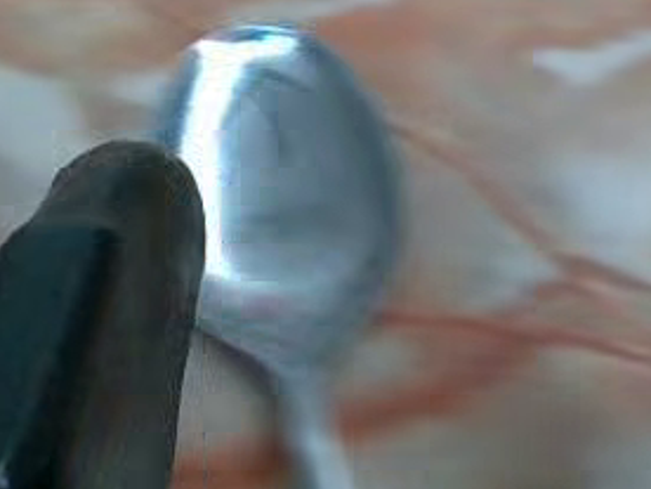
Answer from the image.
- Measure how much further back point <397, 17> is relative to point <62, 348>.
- The gap is 130 mm.
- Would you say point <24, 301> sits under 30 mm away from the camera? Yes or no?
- no
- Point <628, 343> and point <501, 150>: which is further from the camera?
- Point <501, 150> is more distant.
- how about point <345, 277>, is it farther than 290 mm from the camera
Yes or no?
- no
